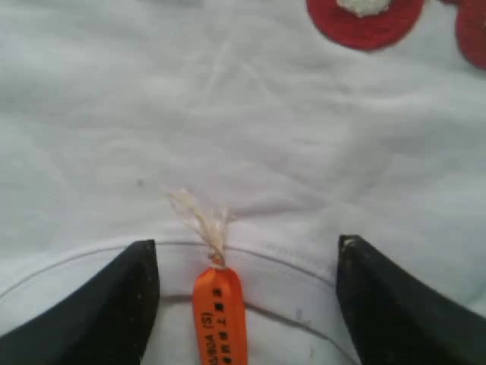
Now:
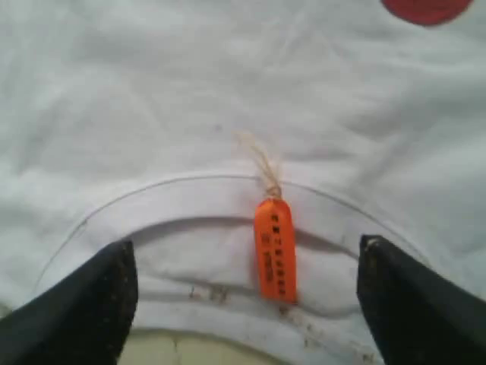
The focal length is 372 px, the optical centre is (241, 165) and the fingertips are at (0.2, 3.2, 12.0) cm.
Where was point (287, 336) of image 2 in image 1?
out of view
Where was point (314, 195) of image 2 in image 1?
[261, 261]
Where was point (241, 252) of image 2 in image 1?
[177, 338]
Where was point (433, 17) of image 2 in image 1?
[375, 40]
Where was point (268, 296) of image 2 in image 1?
out of view
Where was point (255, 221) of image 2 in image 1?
[194, 298]
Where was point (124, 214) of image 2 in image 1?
[33, 298]
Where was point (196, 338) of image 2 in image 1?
out of view
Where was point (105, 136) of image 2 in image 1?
[8, 203]
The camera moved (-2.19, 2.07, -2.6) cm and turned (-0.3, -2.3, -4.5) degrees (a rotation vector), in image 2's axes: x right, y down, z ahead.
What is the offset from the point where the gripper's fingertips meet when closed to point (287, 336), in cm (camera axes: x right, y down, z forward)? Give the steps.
In image 1: out of view, so can't triangulate
Depth by eye ≈ 16.4 cm
Right of the camera = (x - centre x) · depth / focal length = (287 - 241) · 16.4 / 372 = 2.0 cm
Down from the camera = (y - centre y) · depth / focal length = (336 - 165) · 16.4 / 372 = 7.5 cm
Offset = (right, down, depth) - fingertips = (2.0, 7.5, 16.4) - (0.2, 3.2, 12.0) = (1.8, 4.3, 4.4) cm
Between the fingers? no
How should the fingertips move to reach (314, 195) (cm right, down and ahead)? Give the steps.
In image 1: (261, 261)
Lens distortion: small
Without the rotation = (261, 261) rotated by (0.3, 2.3, 4.5) degrees = (268, 261)
Disparity in y = 261 - 195 = 66 px
Pixels from centre = 261 - 165 = 96 px
Depth = (focal length · move down - pixels from centre · move ahead) / disparity = (372 · 2.07 - 96 · (-2.6)) / 66 = (770.04 - (-249.6)) / 66 = 1019.64 / 66 = 15.4 cm
Right of the camera = (x - centre x) · depth / focal length = (314 - 241) · 15.4 / 372 = 3.0 cm
Down from the camera = (y - centre y) · depth / focal length = (195 - 165) · 15.4 / 372 = 1.2 cm
Offset = (right, down, depth) - fingertips = (3.0, 1.2, 15.4) - (0.2, 3.2, 12.0) = (2.8, -2.0, 3.4) cm
Between the fingers? no
